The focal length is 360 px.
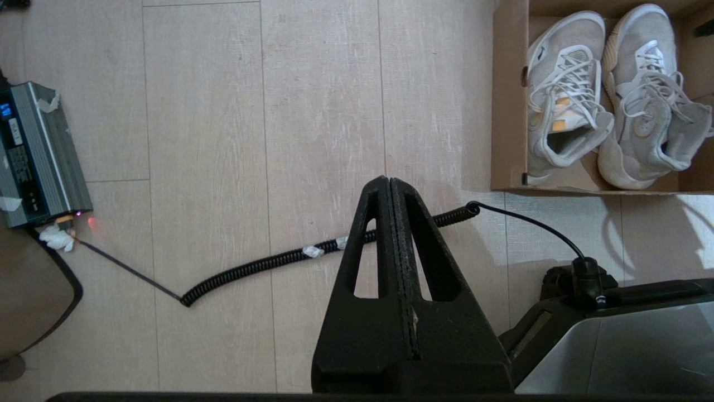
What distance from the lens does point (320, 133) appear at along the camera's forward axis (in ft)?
2.101

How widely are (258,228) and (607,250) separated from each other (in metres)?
0.615

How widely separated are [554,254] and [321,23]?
57.9cm

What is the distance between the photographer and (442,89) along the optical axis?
64.3 cm

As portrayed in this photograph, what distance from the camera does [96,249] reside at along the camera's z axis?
2.087ft

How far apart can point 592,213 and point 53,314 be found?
3.115ft

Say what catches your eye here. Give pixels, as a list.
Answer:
- coiled black cable (279, 259)

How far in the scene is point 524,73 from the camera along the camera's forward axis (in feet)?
1.700

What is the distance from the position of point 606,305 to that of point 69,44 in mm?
900

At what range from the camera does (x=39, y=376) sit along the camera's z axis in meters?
0.644

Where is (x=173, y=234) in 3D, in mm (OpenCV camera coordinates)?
(-318, 47, 636)

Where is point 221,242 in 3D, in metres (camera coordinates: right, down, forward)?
(-0.235, 0.062, 0.637)

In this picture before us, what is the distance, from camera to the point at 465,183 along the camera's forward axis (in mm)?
641

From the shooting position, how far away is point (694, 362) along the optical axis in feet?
1.231

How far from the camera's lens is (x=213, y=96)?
2.089 ft
